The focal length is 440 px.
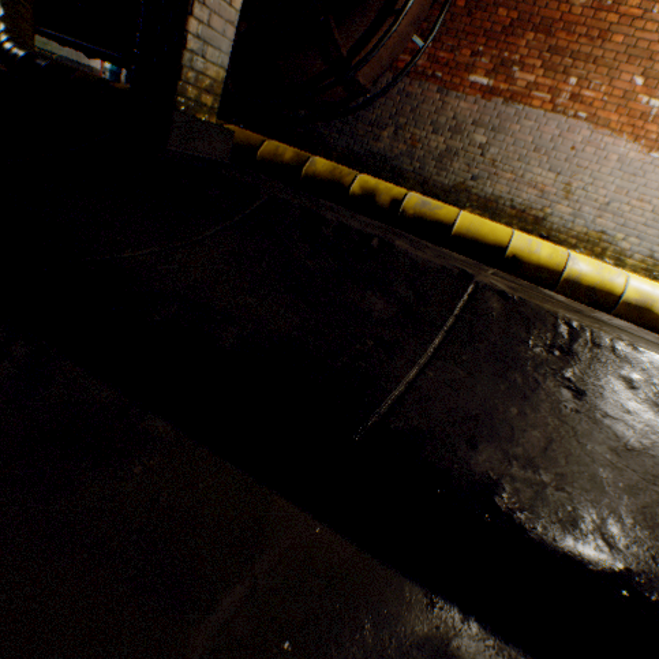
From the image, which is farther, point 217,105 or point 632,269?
point 632,269

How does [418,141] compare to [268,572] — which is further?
[418,141]

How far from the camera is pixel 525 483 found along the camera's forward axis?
1204 mm

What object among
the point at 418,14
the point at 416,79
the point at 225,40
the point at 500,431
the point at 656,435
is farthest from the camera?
the point at 416,79

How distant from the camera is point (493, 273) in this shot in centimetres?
258

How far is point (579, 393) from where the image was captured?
5.48 feet

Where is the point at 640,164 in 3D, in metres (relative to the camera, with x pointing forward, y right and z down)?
(5.83, 4.27, -2.25)

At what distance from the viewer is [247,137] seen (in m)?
4.24

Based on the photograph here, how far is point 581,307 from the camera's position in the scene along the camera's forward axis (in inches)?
97.9

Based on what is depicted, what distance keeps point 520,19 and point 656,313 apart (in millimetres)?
4945

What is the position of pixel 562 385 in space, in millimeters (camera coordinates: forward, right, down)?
(1694, 936, 224)

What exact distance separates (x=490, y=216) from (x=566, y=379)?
5.70 metres

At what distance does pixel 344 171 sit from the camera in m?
3.99

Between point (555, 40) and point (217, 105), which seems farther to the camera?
point (555, 40)

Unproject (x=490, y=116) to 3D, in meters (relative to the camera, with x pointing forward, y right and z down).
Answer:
(6.55, 2.45, -3.20)

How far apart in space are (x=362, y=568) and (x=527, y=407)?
0.94 m

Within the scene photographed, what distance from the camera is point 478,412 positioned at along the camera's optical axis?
1474 mm

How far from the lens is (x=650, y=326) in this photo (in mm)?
3459

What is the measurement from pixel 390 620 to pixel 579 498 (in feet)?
2.30

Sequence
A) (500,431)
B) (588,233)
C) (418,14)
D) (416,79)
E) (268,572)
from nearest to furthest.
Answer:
(268,572), (500,431), (418,14), (588,233), (416,79)

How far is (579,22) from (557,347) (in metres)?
6.13

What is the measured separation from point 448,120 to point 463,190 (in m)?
1.08

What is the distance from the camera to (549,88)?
20.1ft
